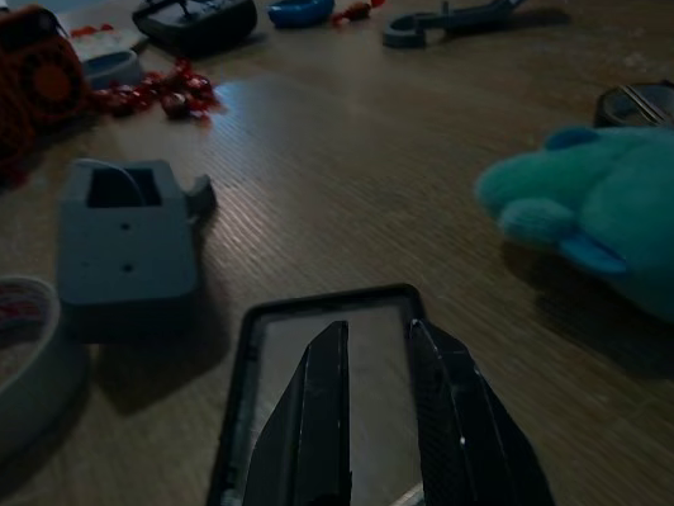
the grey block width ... 4.8 centimetres
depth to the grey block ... 18.5 centimetres
